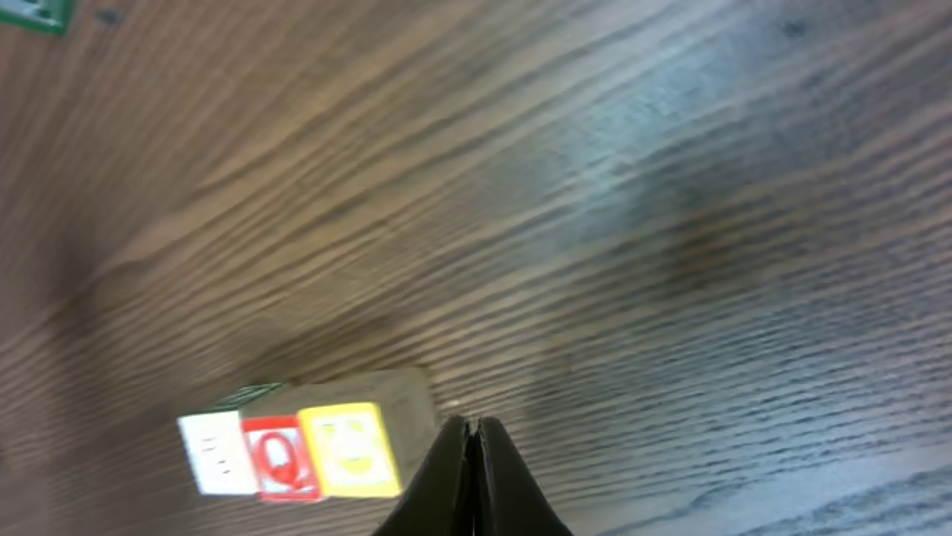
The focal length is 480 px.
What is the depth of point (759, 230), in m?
0.121
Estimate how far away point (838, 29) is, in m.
0.108
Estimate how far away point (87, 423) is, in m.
0.259
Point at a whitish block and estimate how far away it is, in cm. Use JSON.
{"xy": [216, 456], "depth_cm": 17.2}
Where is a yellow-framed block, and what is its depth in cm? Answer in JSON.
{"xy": [353, 450], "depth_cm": 14.5}
